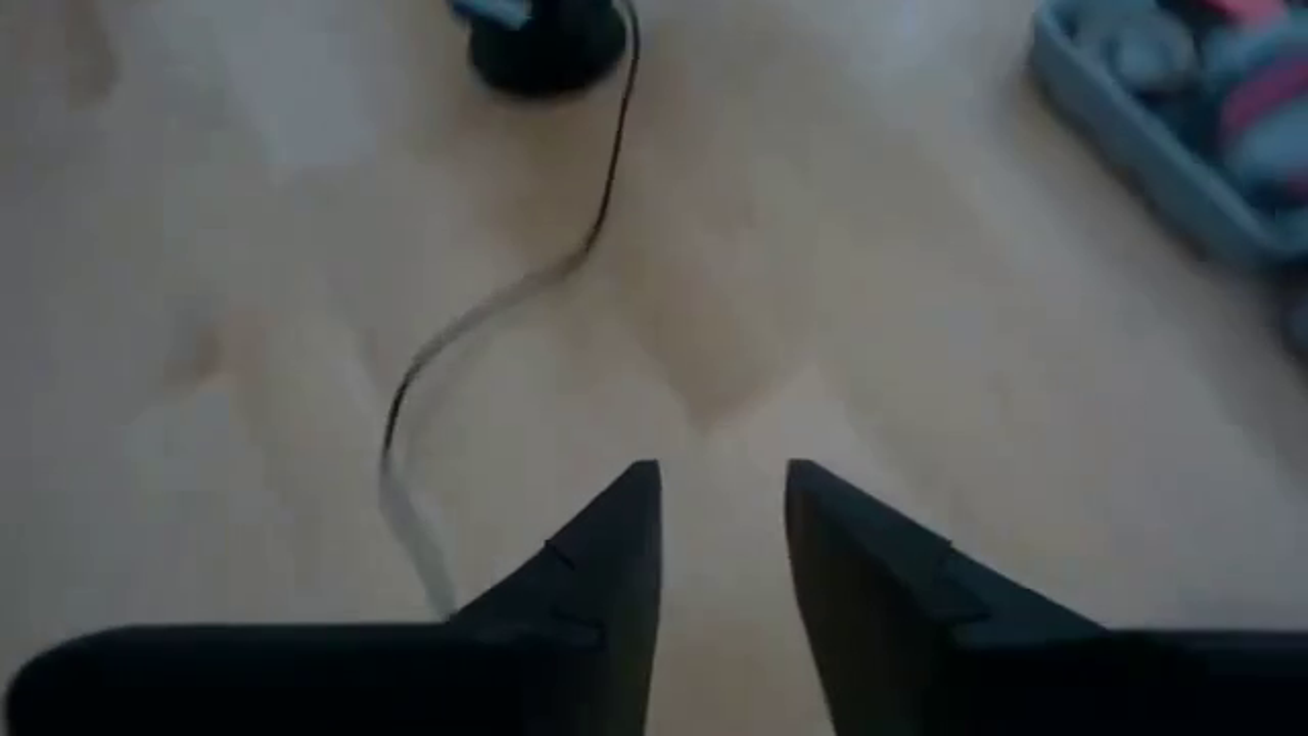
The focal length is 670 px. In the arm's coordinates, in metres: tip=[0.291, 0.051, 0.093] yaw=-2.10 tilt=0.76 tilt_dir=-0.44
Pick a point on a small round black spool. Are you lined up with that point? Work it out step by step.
Small round black spool: at (542, 60)
Spot straight below the gripper: (725, 559)
Gap right in the image ≈ -0.066 m
Gap up in the image ≈ 0.191 m
Image right, in the arm's axes = (cos(yaw), sin(yaw)) = (cos(-2.10), sin(-2.10)) = (-0.505, -0.863)
Image up, in the arm's axes = (-sin(yaw), cos(yaw)) = (0.863, -0.505)
Move = gap right * image right + gap up * image up = -0.066 * (-0.505, -0.863) + 0.191 * (0.863, -0.505) = (0.198, -0.039) m
Target = tip + move = (0.291, 0.051) + (0.198, -0.039) = (0.489, 0.012) m
Length of the move = sqrt(0.198^2 + (-0.039)^2) = 0.202 m
Lined up (within 0.02 m)? 0.202 >= 0.02, so no
